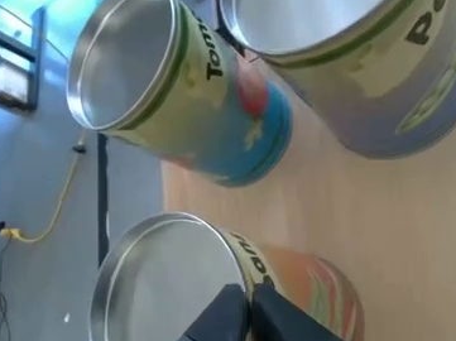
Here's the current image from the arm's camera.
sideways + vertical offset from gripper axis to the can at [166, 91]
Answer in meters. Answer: Left by 0.026 meters, up by 0.052 meters.
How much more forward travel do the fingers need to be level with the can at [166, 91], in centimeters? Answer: Approx. 6.6 centimeters.
